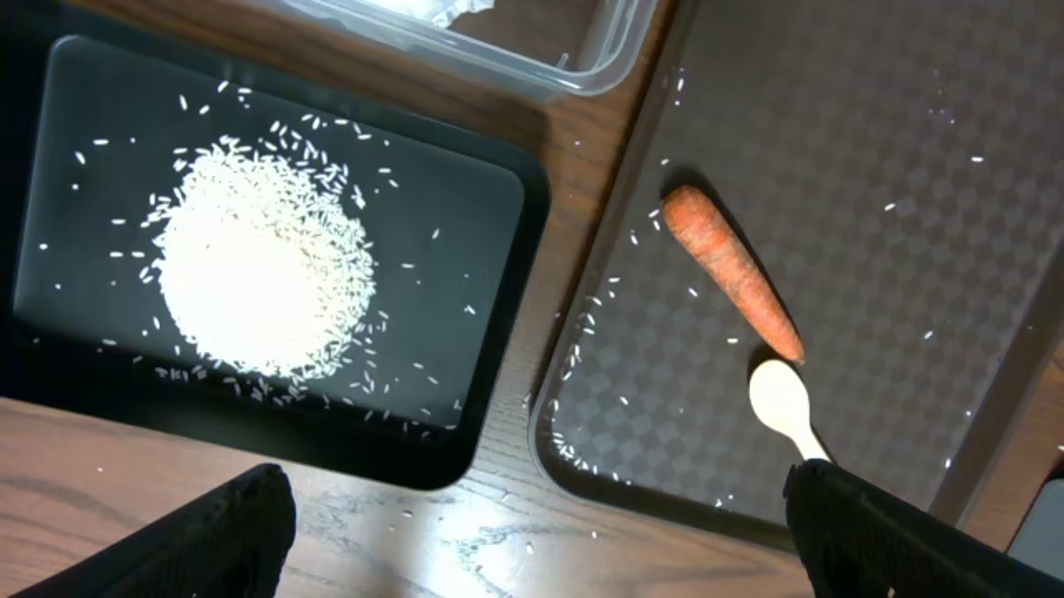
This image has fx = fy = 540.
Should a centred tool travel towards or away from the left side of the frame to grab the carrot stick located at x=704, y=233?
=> Away from
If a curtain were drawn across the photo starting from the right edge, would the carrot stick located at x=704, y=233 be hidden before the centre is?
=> Yes
